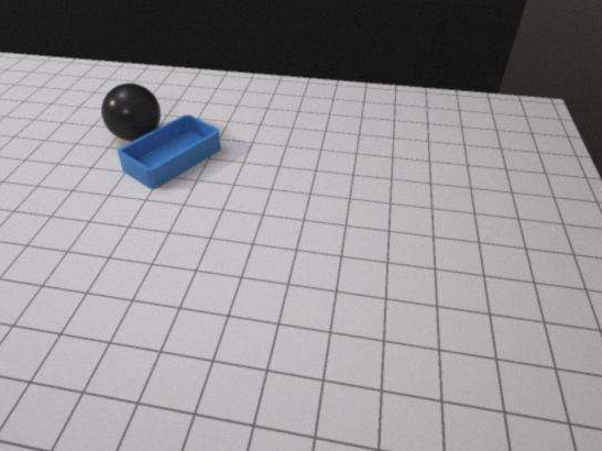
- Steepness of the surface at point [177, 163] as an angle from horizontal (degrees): 89
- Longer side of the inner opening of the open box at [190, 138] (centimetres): 8.1
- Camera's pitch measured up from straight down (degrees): 47
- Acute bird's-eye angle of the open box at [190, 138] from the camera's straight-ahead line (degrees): 38
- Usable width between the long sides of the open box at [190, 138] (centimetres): 4.3
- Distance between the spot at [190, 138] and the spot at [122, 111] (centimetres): 7.1
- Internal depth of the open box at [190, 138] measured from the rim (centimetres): 1.7
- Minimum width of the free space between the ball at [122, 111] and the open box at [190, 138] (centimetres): 0.6
